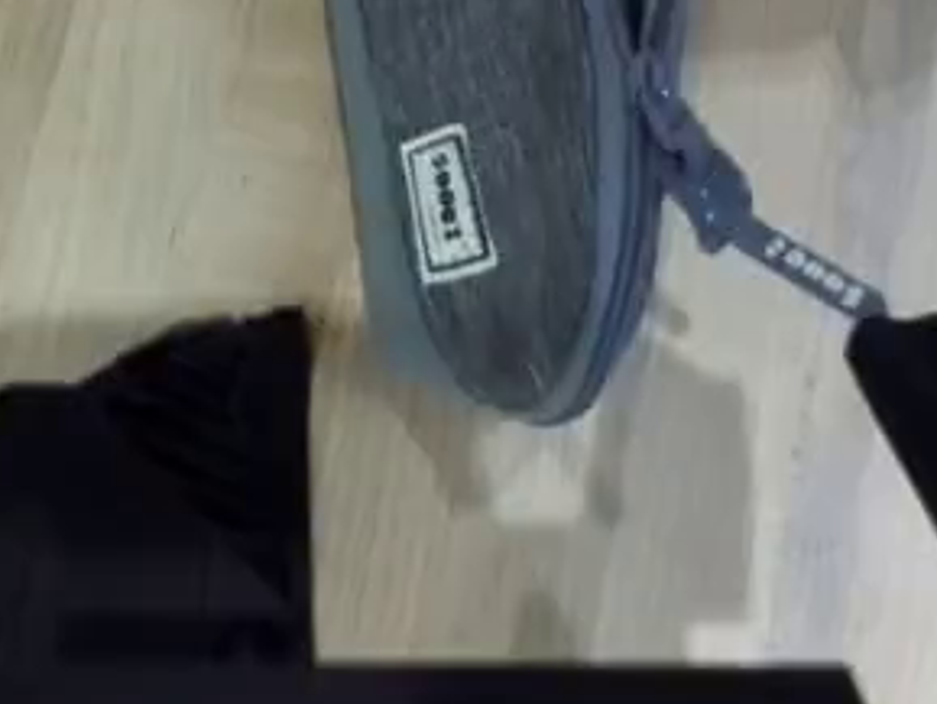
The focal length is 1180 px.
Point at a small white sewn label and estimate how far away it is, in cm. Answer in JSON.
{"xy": [458, 254], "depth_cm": 28.3}
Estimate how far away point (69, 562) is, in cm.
10.5
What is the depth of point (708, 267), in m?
0.34
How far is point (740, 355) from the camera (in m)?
0.34
